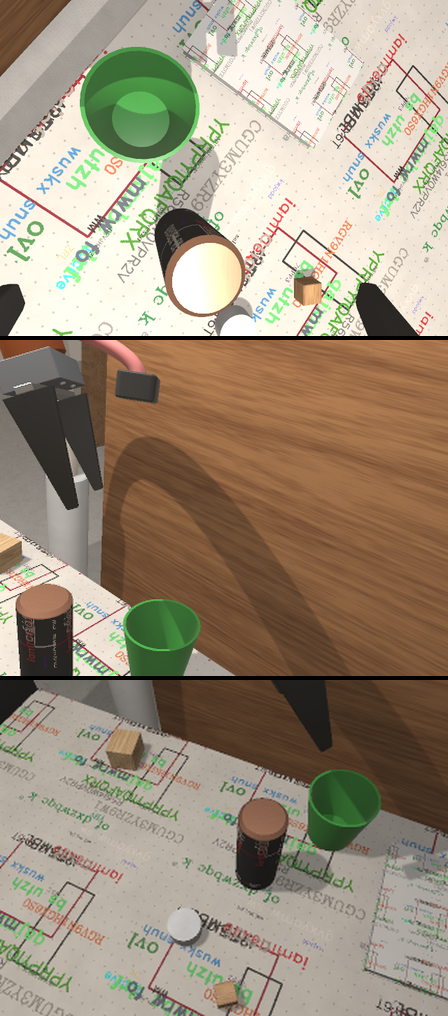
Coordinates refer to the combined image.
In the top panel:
how much do we translate the arm in the plane at right angles to the fingers to target the cup near (140, 104)
Use mm. Answer in a sentence. In the wrist camera view, aligning the jaws with the cup near (140, 104) takes a move of 73 mm to the left and 0 mm up.
How far forward until the jaws are level with the can near (197, 264) in mm? Answer in a sentence. To be level with the can near (197, 264), the gripper must still advance 84 mm.
Looking at the gripper, is the block near (308, 290) off to its left or its right? Answer in a sentence. Relative to the gripper, the block near (308, 290) is on the right.
